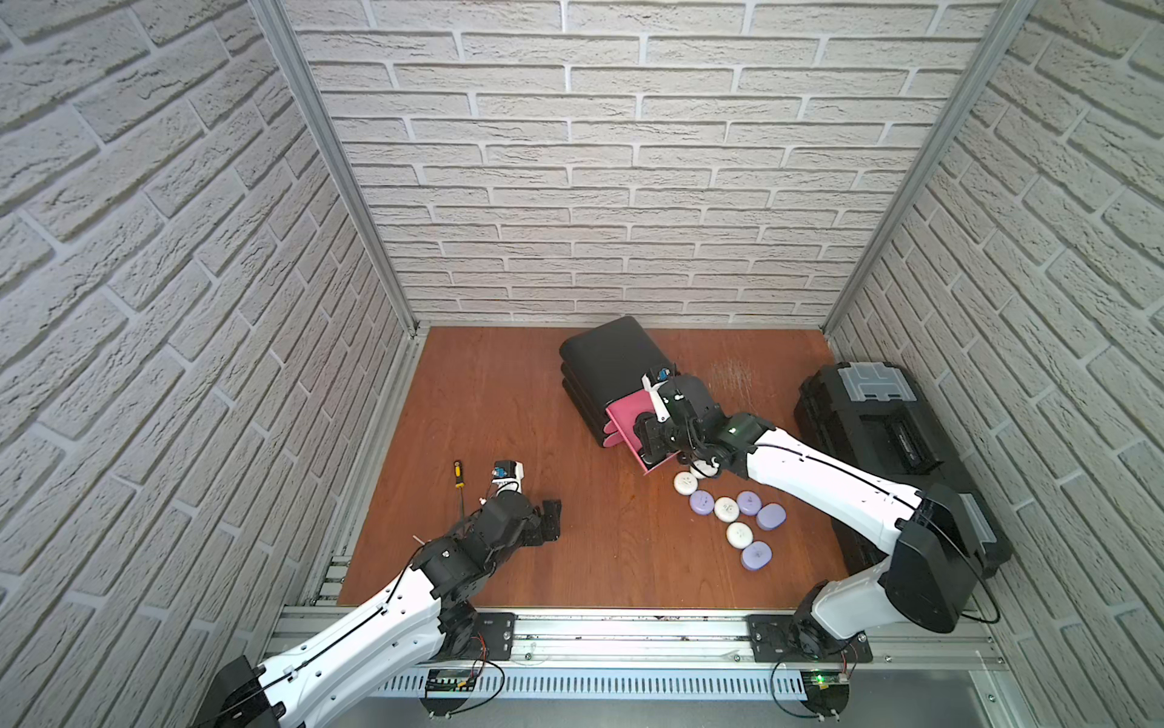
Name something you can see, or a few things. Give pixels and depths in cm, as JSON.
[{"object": "purple earphone case", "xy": [756, 554], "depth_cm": 82.6}, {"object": "white earphone case", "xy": [739, 535], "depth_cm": 85.3}]
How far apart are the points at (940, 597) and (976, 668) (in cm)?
52.9
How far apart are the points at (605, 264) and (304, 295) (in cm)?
65.1
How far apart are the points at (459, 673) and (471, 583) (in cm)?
27.0
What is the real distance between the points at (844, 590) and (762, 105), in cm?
83.1
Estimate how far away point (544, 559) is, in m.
0.84
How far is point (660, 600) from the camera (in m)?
0.80
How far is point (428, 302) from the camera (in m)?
1.21
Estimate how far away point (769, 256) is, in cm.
110.1
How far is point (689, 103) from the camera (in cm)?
82.6
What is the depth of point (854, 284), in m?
1.12
